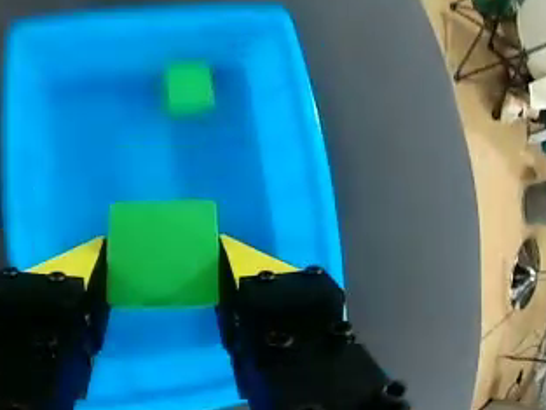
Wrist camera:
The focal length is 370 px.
[request] Depth of pixel (x=447, y=229) from the viewer? Use millimeters. No need to be exact. Leave out the unit.
[reply] 341
[request] Find the distance between pixel (x=285, y=306) and the camera. Use millimeters. No need to be exact. Leave out the unit.
[reply] 88
[request] Of the two, pixel (x=304, y=210) and the green cube at pixel (x=161, y=245), which one is farther back?
[reply] pixel (x=304, y=210)
[request] Of pixel (x=89, y=198) and pixel (x=133, y=396), which sits deeper in the scene?
[reply] pixel (x=89, y=198)
[request] Now find how far pixel (x=370, y=135) is from the green cube at pixel (x=161, y=245). Use millimeters. No need to be exact. Leave out the unit.
[reply] 245
[request] Range to pixel (x=370, y=135)? Use millimeters. No need to be exact. Leave out the unit.
[reply] 309
